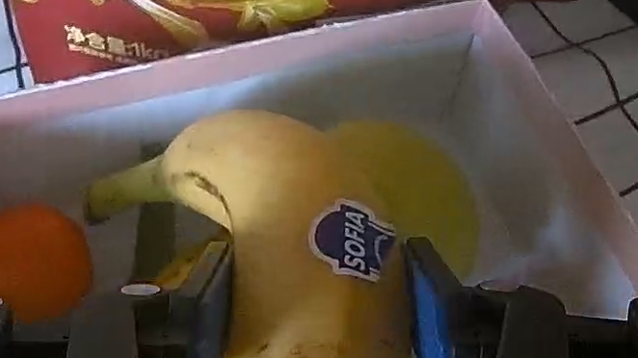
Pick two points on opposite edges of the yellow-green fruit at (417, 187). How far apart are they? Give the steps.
Actual size ≈ 5.4 cm
Endpoints: (351, 121), (478, 248)
Apparent size = √((478 - 351)² + (248 - 121)²) = 180 px
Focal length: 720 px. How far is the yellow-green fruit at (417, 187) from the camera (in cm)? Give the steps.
Distance = focal length × actual size / apparent size = 720 × 5.4 / 180 = 21.6 cm
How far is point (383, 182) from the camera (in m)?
0.198
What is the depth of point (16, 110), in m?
0.201
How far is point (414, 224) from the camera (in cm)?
19.4
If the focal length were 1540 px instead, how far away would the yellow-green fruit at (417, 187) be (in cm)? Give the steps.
Distance = focal length × actual size / apparent size = 1540 × 5.4 / 180 = 46.2 cm
